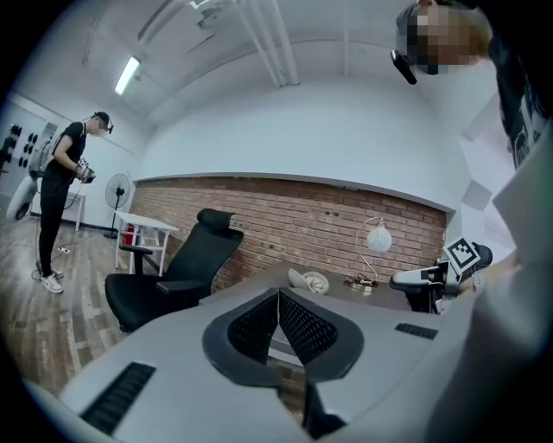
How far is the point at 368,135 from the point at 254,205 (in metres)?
1.192

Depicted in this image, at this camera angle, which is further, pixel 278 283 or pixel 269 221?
pixel 269 221

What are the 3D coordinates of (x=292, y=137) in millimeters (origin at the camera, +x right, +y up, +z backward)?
(148, 768, -1060)

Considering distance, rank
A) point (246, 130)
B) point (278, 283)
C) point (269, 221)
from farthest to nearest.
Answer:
point (246, 130) → point (269, 221) → point (278, 283)

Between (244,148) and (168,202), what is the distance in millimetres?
1547

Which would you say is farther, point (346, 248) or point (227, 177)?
point (227, 177)

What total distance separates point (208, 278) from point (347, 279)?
888 mm

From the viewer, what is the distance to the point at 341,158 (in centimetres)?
89.2

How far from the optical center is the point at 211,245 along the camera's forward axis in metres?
0.940

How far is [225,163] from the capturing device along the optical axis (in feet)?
4.119

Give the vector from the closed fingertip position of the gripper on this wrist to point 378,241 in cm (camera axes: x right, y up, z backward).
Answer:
(51.3, -5.0, -44.8)

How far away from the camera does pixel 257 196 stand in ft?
3.993

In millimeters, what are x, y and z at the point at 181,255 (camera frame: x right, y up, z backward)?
(-763, -275, -892)

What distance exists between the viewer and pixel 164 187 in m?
1.856

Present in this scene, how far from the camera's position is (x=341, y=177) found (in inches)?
34.44

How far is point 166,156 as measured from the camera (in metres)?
1.839

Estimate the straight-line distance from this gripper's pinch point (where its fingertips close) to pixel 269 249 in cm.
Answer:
99.7

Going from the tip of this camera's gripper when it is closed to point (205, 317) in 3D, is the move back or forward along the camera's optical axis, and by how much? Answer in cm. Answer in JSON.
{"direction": "back", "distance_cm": 5.0}

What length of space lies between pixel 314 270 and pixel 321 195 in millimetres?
597

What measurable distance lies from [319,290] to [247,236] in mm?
860

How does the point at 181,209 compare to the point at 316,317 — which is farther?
the point at 181,209

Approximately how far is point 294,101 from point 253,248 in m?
1.630

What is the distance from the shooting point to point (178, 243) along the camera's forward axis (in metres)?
1.454

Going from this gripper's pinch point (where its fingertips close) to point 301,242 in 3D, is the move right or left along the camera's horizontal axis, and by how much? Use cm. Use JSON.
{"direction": "right", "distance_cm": 19.7}

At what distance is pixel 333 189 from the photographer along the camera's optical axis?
1016 millimetres

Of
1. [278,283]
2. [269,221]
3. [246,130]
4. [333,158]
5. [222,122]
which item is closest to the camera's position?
[278,283]

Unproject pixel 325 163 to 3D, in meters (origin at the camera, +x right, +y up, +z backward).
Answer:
(0.381, 0.447, -0.928)
